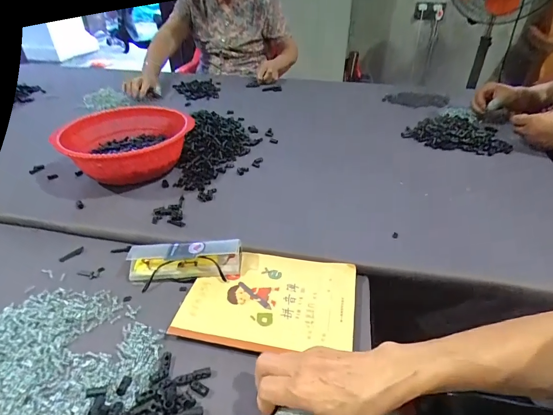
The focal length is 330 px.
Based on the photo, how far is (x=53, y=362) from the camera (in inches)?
14.43

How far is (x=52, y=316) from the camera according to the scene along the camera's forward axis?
413 millimetres

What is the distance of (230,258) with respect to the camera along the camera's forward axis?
46.7cm

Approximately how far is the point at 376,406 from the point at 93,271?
0.412 meters

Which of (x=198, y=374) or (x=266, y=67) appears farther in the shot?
(x=266, y=67)

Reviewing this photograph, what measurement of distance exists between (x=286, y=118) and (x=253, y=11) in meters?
0.585

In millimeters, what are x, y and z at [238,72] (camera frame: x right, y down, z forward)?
(-171, -608, 1504)

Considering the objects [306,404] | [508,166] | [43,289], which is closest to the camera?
[306,404]

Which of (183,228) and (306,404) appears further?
(183,228)

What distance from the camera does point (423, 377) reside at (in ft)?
0.923

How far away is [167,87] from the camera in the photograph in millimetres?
1138

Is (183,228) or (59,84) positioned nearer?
(183,228)

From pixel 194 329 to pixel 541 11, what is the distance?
107.13 inches

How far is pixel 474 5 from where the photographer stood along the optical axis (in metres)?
1.387

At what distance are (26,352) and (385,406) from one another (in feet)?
1.247

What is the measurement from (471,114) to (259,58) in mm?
889

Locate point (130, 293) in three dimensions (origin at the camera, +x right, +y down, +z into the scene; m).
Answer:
(-0.195, 0.116, 0.448)

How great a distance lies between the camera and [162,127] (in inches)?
28.83

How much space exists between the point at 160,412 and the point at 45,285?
0.266 meters

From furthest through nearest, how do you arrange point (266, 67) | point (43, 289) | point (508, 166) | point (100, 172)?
point (266, 67) → point (508, 166) → point (100, 172) → point (43, 289)

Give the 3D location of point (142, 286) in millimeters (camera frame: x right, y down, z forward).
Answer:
(-184, 108, 461)

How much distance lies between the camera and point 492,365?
0.957 ft

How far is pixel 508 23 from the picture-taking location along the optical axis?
1775mm
